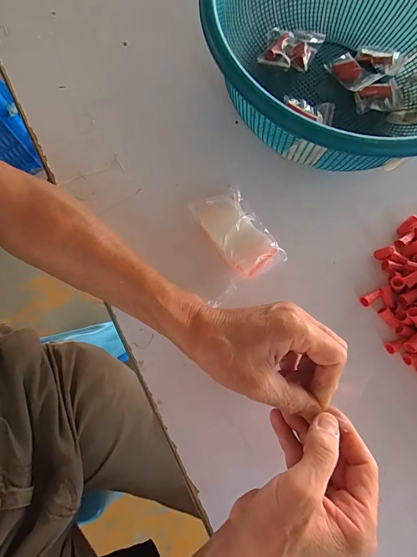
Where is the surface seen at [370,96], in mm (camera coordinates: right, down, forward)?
(191, -214, 380)

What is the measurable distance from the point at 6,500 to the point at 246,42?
1.820 ft

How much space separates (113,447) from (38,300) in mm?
904

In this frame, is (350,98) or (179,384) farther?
(350,98)

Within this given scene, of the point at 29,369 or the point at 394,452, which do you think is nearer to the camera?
the point at 394,452

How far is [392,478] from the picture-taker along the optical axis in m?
0.30

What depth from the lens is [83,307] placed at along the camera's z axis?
1.07 m

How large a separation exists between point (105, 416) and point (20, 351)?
0.13 meters

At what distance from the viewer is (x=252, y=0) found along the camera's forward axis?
1.201 feet

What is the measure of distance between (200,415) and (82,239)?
0.634ft

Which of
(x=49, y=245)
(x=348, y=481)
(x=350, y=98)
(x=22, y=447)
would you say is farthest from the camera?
(x=350, y=98)

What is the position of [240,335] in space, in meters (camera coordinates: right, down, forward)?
(0.024, 0.042, 0.240)

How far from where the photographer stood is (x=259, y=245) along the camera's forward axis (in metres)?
0.33

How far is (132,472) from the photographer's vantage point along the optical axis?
1.333 feet

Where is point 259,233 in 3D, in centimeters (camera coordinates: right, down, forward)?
(5.2, -4.6, 33.0)

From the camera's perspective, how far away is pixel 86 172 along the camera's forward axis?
1.164 ft

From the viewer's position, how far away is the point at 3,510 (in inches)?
12.71

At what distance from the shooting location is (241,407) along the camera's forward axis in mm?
307

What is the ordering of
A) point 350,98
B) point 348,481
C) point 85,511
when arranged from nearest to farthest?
point 348,481 → point 350,98 → point 85,511

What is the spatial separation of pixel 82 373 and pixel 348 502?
31.5cm

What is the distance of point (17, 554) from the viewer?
0.32m

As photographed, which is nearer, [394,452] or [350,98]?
[394,452]

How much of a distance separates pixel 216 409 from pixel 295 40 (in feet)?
1.45
